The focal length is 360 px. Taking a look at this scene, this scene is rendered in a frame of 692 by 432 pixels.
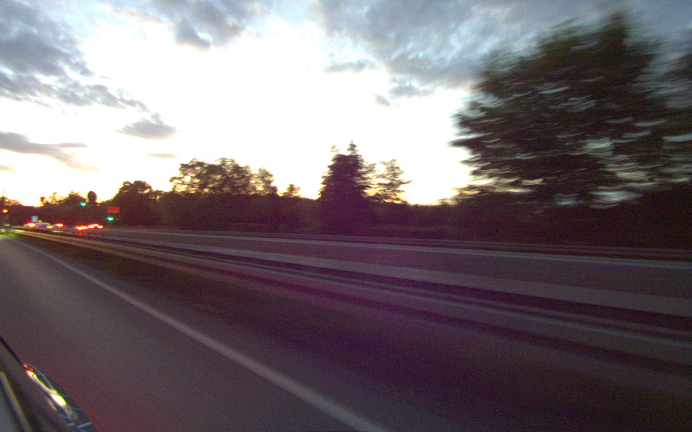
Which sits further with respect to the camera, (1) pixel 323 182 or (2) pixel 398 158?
(2) pixel 398 158

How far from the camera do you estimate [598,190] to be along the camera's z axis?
17.5m

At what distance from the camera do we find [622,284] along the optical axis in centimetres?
237

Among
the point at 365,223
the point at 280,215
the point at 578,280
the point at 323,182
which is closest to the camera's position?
the point at 578,280

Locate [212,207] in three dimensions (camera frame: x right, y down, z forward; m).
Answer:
(-19.19, -1.12, 53.95)

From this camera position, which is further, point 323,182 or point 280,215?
point 280,215

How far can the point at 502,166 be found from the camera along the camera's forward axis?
2008cm

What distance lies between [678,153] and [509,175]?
270 inches

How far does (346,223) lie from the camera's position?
39.0 metres

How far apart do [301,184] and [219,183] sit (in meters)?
12.9

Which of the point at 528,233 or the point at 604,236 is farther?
the point at 528,233

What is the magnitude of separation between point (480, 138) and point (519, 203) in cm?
408

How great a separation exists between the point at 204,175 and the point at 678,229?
53.5 metres

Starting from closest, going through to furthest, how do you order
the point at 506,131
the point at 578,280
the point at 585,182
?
1. the point at 578,280
2. the point at 585,182
3. the point at 506,131

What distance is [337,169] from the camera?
1548 inches

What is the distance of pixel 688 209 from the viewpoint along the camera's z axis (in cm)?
1576

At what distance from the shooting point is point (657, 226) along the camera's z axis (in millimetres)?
16123

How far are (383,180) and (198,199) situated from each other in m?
29.3

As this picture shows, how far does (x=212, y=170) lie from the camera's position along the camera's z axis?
5565 centimetres

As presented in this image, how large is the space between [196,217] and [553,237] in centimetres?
5388

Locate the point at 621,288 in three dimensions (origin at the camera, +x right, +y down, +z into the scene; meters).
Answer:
(1.87, 0.47, 2.39)

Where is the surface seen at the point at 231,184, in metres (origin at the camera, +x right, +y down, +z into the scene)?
(-16.66, -4.49, 54.89)

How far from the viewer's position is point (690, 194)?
15.2 metres
